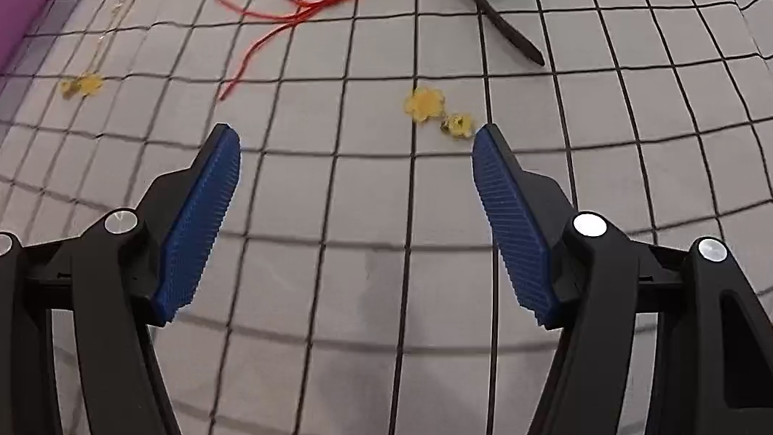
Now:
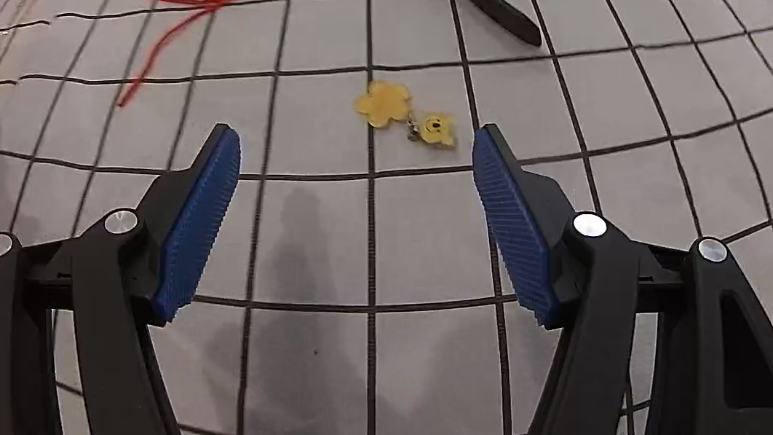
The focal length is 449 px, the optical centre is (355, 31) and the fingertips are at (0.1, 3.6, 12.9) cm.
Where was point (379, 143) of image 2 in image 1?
[419, 135]
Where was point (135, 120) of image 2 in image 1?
[234, 113]
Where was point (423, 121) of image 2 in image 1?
[452, 118]
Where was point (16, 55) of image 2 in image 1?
[119, 55]
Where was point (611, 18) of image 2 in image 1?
[605, 43]
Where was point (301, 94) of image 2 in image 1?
[363, 96]
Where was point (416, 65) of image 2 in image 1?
[450, 76]
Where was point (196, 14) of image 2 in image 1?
[279, 28]
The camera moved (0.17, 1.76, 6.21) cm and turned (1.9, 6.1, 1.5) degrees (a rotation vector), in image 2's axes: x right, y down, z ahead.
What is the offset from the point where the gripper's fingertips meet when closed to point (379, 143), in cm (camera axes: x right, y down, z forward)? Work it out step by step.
Match in image 1: (419, 135)
Lens distortion: small
Without the rotation = (419, 135) rotated by (-1.9, -6.1, -1.5) degrees = (374, 149)
Disparity in y = 149 - 143 = 6 px, too small to triangulate
Depth ≈ 15.7 cm
Right of the camera = (x - centre x) · depth / focal length = (379 - 355) · 15.7 / 449 = 0.8 cm
Down from the camera = (y - centre y) · depth / focal length = (143 - 31) · 15.7 / 449 = 3.9 cm
From the fingertips = (right, down, depth) - fingertips = (0.8, 3.9, 15.7) - (0.1, 3.6, 12.9) = (0.7, 0.3, 2.8) cm
Would the fingertips close on that exact spot? no
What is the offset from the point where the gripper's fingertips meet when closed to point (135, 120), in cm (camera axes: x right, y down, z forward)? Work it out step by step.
Match in image 1: (234, 113)
Lens distortion: too large to triangulate
Depth ≈ 17.4 cm
Right of the camera ≈ -9.5 cm
Down from the camera ≈ 3.8 cm
From the fingertips = (right, down, depth) - fingertips = (-9.5, 3.8, 17.4) - (0.1, 3.6, 12.9) = (-9.6, 0.2, 4.5) cm
Would the fingertips close on that exact spot? no
